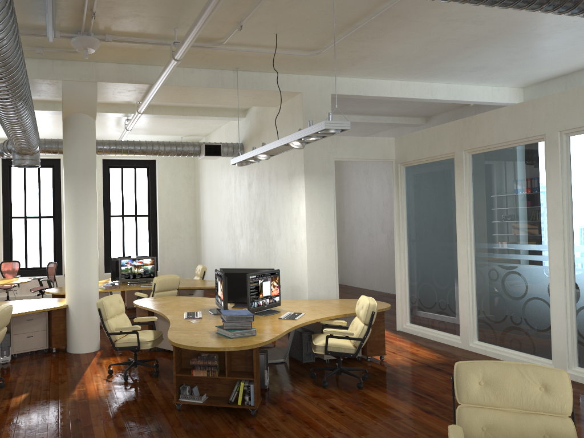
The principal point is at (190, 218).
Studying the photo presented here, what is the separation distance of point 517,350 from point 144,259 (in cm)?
676

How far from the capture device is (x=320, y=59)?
7.76 metres

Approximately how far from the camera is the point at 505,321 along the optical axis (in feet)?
22.6

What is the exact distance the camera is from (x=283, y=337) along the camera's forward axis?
8.55m

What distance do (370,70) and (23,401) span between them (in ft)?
23.5

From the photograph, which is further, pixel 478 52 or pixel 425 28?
pixel 478 52

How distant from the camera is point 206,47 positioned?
704 centimetres

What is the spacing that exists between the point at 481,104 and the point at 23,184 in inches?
635

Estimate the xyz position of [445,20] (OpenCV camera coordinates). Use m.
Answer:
(3.21, -2.51, 6.38)

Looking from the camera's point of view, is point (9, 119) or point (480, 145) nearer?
point (9, 119)

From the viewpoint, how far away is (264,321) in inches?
241

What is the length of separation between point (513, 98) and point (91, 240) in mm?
8347

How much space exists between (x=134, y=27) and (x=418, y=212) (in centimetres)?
553

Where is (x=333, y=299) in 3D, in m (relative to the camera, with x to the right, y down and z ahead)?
(2.19, 1.24, 7.78)

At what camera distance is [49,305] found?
25.6ft

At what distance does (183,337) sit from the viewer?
210 inches

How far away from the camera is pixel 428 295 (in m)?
8.34

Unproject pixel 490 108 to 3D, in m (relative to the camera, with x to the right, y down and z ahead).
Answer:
(6.21, -2.28, 10.47)

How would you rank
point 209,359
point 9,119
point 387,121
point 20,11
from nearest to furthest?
point 209,359
point 20,11
point 9,119
point 387,121

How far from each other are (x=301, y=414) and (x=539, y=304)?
3.68m

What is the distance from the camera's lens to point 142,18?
20.1 ft

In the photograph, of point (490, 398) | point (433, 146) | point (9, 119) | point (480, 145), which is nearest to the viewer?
point (490, 398)

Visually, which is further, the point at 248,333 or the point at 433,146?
the point at 433,146
